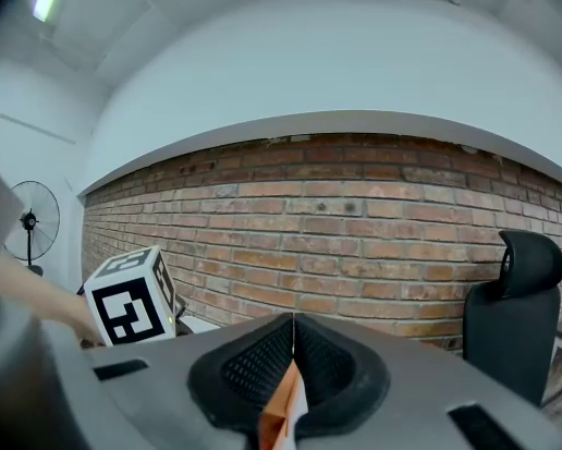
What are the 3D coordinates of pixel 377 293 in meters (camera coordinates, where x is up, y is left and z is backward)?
(-0.191, -0.264, -0.389)

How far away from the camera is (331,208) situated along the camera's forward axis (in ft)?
1.505

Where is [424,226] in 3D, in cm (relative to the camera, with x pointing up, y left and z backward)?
(-0.2, -39.8, -36.3)

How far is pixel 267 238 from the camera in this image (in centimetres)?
51.5

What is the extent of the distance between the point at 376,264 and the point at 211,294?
0.565 m

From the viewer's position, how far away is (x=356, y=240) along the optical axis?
426 mm

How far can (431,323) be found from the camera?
1.044 feet

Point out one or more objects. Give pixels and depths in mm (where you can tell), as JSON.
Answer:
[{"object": "brick wall", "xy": [363, 240], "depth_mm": 420}, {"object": "thin folded orange sheet", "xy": [278, 430]}, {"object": "office chair", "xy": [515, 294]}]

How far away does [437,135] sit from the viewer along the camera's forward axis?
314mm

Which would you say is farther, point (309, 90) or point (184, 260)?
point (184, 260)

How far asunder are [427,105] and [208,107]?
668mm

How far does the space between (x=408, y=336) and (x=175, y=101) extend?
1.235m

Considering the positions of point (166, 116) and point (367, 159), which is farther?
point (166, 116)

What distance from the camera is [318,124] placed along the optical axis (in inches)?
16.23

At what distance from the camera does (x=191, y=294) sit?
601 mm

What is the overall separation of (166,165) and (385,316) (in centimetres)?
111.7

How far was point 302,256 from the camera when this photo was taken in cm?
47.3

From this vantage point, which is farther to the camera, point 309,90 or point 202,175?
point 202,175
